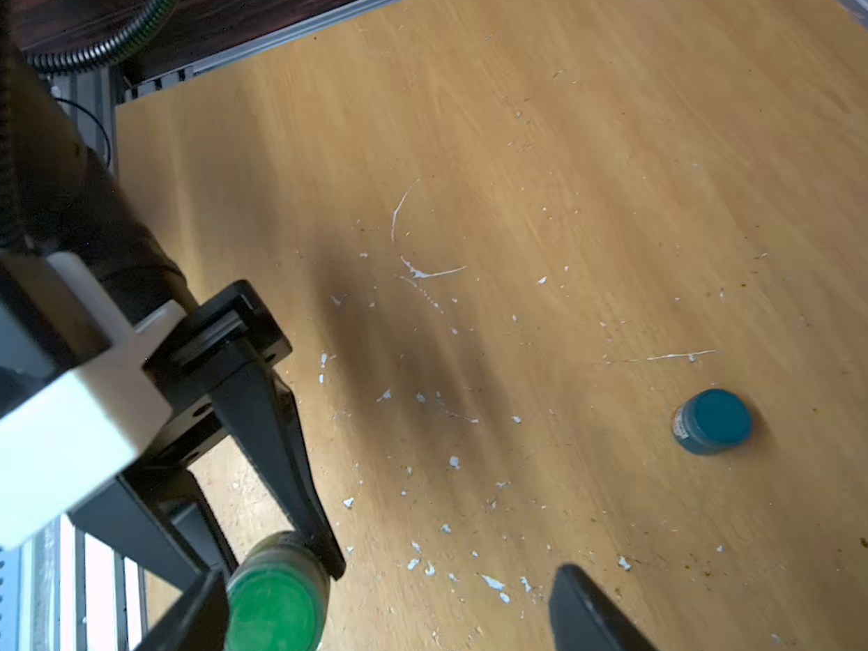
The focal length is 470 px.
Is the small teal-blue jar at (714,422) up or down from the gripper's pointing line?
down
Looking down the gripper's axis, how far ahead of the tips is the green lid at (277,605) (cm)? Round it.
approx. 3 centimetres
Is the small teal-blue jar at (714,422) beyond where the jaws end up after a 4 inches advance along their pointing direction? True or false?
true
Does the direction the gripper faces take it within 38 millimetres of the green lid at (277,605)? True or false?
false
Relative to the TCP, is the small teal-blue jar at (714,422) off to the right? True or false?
true
